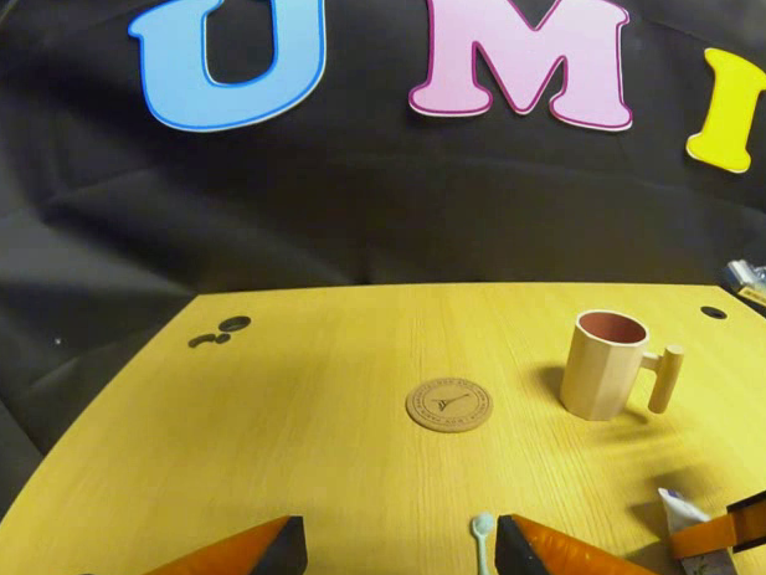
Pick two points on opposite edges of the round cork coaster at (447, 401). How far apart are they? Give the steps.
Physical span ~ 9.2 cm
Edges: (406, 404), (492, 404)
Span in the image = 492 - 406 = 86 px
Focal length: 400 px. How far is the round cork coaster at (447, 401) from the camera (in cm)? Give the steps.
Depth = focal length * physical span / span in the image = 400 * 9.2 / 86 = 42.8 cm
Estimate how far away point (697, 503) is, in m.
0.258
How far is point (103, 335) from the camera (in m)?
0.608
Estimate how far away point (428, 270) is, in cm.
65.2
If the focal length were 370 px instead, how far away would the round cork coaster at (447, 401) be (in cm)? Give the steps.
Depth = focal length * physical span / span in the image = 370 * 9.2 / 86 = 39.6 cm
